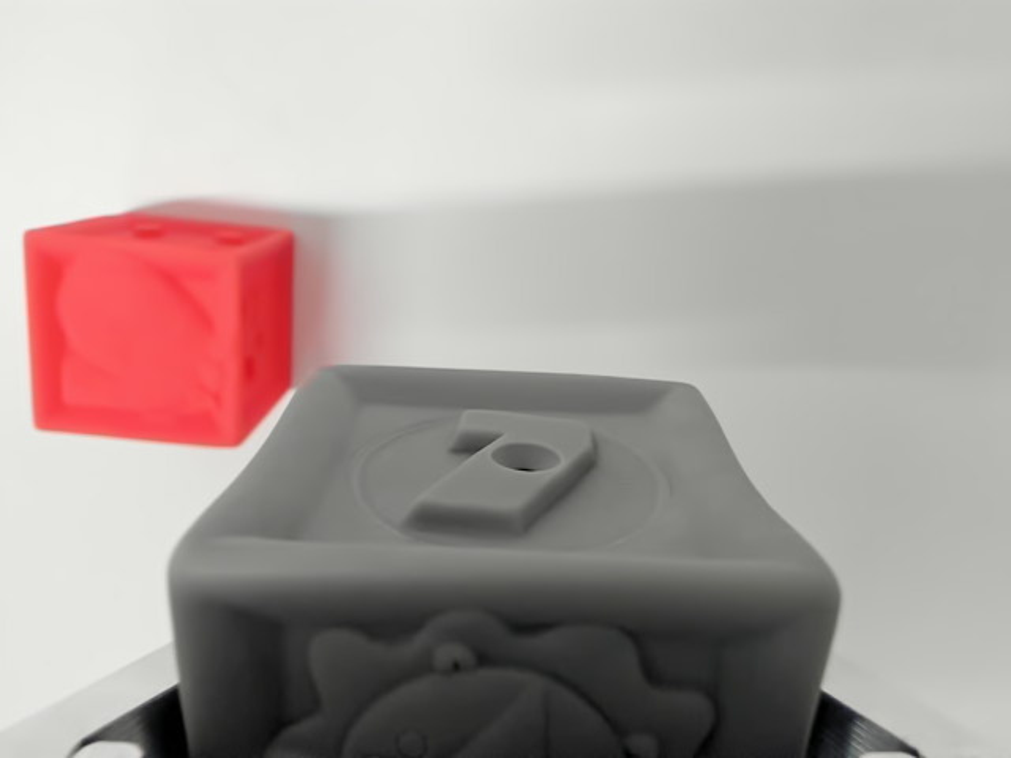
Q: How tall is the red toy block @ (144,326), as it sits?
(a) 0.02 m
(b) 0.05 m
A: (b)
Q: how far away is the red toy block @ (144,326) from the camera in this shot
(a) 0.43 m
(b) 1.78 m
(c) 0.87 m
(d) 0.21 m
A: (d)
